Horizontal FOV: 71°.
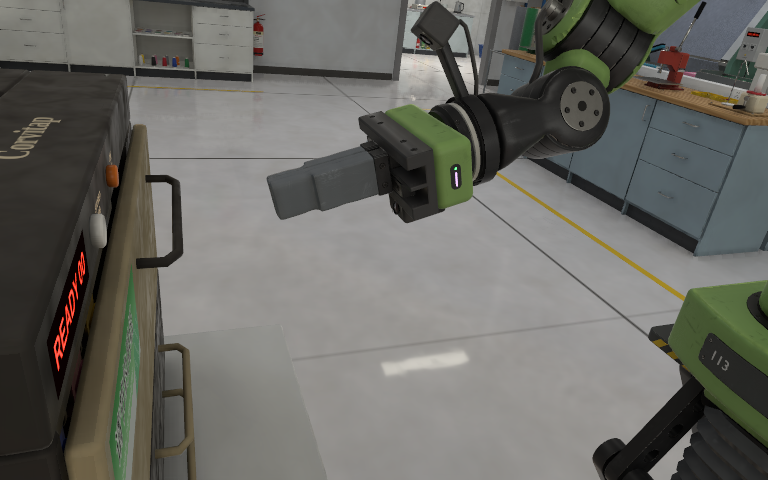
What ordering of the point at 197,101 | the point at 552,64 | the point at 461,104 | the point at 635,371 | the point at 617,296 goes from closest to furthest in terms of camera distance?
the point at 461,104 < the point at 552,64 < the point at 635,371 < the point at 617,296 < the point at 197,101

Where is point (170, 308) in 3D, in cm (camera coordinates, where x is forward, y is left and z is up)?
(223.8, 88.7, -28.5)

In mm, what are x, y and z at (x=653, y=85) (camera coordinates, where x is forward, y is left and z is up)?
(3694, -1848, 1060)

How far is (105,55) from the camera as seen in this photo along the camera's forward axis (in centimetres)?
603.6

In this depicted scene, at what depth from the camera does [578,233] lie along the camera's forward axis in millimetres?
3459

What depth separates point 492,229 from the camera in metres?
3.36

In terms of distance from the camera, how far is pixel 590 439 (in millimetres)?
1829

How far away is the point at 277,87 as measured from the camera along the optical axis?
259.60 inches

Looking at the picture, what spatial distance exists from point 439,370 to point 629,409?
709 mm

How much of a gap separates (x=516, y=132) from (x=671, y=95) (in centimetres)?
362.6

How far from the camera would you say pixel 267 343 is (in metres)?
0.91

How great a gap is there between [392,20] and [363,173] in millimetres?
7855

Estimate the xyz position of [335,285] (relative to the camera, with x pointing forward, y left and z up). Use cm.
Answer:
(254.9, 23.0, -21.5)

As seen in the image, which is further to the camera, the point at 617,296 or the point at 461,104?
the point at 617,296

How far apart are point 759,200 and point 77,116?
3.81 metres

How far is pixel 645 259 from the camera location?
10.533 feet

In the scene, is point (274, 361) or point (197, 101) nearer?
point (274, 361)

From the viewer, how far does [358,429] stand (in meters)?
1.75

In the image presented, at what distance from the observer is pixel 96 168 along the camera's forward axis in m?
0.38

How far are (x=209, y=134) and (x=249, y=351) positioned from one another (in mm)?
3986

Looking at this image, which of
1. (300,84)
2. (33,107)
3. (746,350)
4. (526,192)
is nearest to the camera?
(33,107)

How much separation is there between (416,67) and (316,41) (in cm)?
262.9

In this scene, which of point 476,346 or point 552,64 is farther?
point 476,346
